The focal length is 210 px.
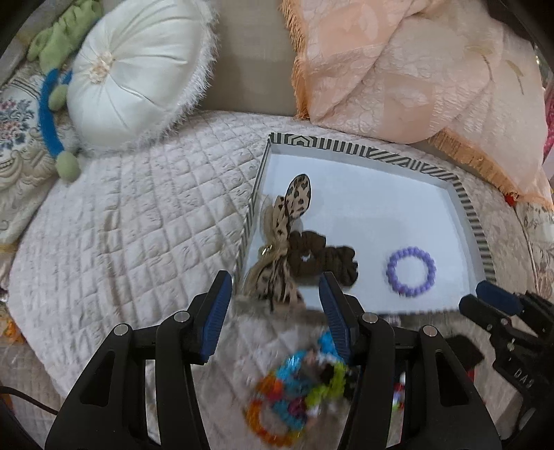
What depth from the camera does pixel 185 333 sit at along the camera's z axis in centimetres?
6.8

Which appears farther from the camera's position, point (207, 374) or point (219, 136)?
point (219, 136)

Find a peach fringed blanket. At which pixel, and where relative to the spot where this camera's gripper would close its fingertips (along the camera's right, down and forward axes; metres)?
[416, 69], offset (0.250, -0.312, 0.104)

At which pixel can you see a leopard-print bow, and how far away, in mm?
(281, 234), 205 mm

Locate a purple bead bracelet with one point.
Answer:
(410, 267)

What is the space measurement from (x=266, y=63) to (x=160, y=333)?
45.3 centimetres

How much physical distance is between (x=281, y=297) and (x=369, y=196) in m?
0.19

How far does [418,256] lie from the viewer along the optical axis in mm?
214

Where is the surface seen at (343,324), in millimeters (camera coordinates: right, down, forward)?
(27, 38, 74)

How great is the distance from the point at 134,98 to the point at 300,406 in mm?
452

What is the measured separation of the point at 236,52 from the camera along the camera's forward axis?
0.32 meters

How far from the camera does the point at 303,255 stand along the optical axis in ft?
0.62

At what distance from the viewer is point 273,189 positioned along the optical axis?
26.4 centimetres

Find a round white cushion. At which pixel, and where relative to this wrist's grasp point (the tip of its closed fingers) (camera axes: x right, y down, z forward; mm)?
[135, 73], offset (-229, -289, 96)

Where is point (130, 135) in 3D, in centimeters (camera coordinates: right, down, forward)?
(-25.3, -16.1, 28.8)

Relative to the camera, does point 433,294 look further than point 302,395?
Yes

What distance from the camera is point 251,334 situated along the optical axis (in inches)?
6.78

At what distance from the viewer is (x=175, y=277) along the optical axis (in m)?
0.20

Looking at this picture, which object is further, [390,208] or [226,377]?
[390,208]

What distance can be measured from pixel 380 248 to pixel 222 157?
25.5 centimetres

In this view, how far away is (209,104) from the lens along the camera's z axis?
0.42m
